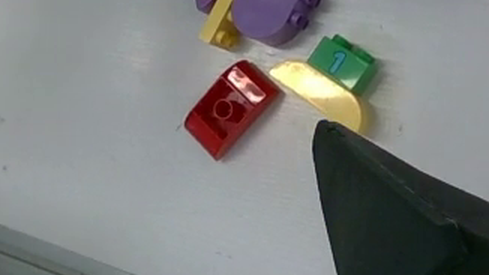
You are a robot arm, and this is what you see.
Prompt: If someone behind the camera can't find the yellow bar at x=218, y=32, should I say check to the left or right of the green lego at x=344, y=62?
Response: left

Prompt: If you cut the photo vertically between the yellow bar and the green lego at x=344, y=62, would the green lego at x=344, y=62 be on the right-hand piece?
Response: yes

